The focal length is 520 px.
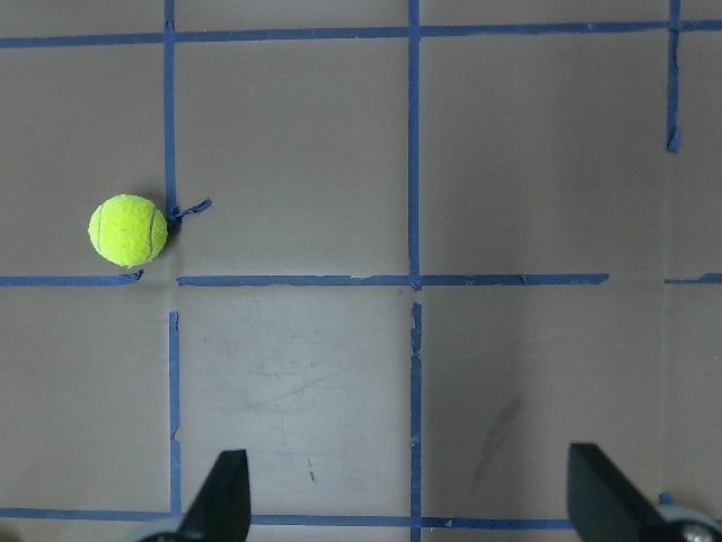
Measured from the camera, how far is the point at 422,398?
1.673 feet

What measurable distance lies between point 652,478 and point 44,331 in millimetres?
617

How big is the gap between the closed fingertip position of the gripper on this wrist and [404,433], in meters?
0.367

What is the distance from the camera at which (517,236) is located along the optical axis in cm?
50.1

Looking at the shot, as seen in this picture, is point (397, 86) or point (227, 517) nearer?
point (227, 517)

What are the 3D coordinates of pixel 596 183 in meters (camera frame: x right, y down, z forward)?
(0.219, -0.082, 0.496)

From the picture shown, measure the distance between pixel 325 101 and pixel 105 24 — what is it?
23.0 cm

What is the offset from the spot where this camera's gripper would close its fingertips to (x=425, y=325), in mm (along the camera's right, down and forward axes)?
(46, -4, 347)

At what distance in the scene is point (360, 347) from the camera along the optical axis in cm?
51.1

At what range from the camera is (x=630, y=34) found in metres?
0.490

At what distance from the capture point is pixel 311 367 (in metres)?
0.514

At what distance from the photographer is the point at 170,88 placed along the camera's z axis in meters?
0.510

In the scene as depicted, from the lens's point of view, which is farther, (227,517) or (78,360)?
(78,360)

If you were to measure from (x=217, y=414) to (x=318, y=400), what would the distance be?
0.337 feet

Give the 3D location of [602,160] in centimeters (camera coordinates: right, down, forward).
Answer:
(22.5, -10.3, 49.5)

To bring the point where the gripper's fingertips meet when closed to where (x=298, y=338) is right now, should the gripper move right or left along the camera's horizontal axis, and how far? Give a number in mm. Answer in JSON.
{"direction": "left", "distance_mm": 78}

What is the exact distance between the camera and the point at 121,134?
0.514m

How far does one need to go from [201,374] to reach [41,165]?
0.262 metres

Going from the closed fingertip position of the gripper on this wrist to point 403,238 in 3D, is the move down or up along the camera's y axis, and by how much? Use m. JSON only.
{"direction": "up", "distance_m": 0.089}

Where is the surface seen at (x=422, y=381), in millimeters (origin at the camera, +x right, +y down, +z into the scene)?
(55, 108, 509)

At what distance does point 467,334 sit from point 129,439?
354 millimetres

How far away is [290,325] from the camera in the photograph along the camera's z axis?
51.3cm

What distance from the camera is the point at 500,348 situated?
1.657 ft

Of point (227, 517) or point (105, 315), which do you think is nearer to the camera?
point (227, 517)

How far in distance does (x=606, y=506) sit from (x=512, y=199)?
40.6cm
